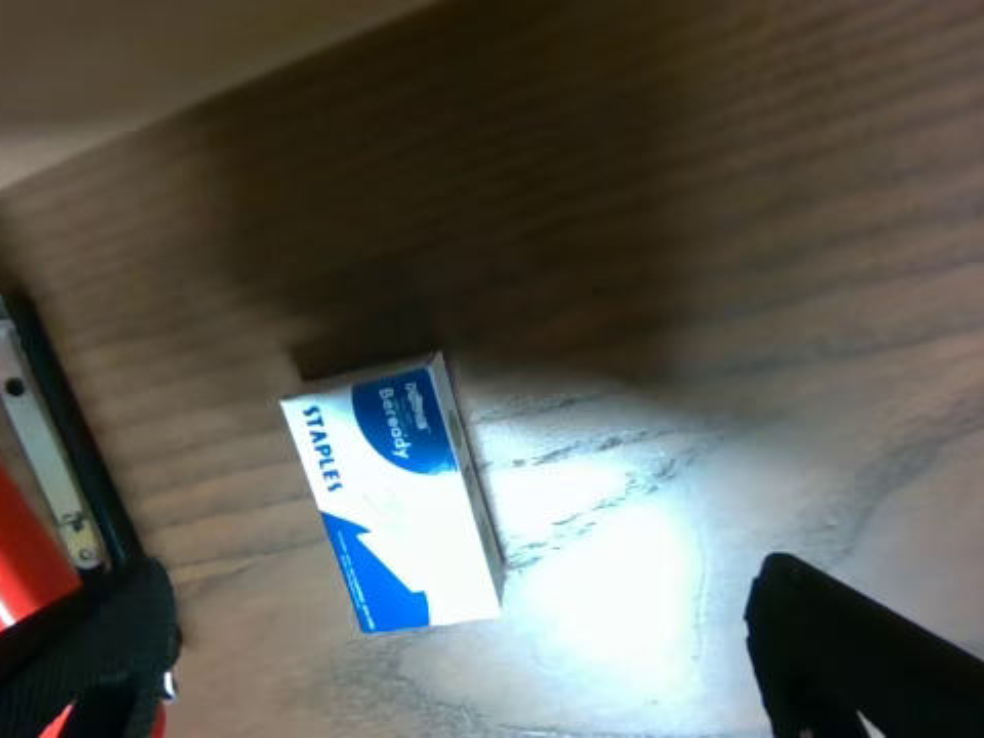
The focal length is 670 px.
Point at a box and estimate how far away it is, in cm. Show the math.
Position in the image: (372, 421)
Edge pixels: (359, 372), (433, 624)
Span in the image = √((433 - 359)² + (624 - 372)²) = 263 px
Physical span ≈ 5.2 cm
Distance = focal length · physical span / span in the image = 670 · 5.2 / 263 = 13.2 cm
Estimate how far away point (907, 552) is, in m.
0.132
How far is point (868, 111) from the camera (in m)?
0.114
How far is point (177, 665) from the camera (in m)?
0.161
